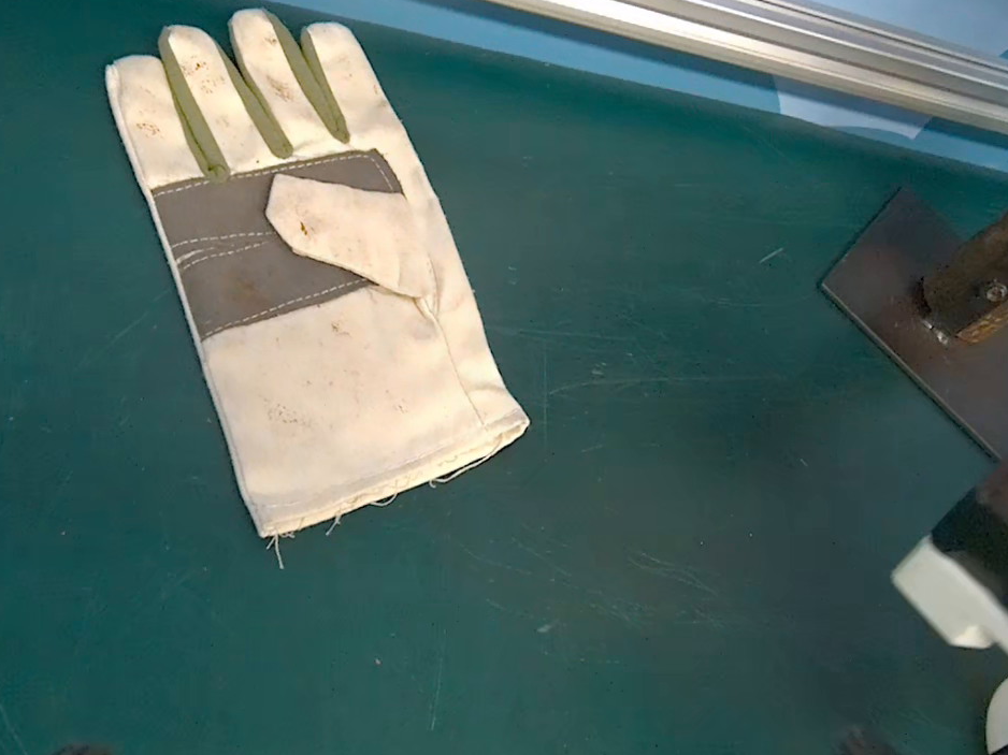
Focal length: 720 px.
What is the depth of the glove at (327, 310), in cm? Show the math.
True size ≈ 22.1 cm
Endpoints: (228, 58), (398, 491)
Size in the image = √((398 − 228)² + (491 − 58)²) = 465 px
Distance = focal length × true size ÷ size in the image = 720 × 22.1 ÷ 465 = 34.2 cm
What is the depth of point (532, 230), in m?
0.380
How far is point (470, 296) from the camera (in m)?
0.345
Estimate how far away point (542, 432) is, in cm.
33.0
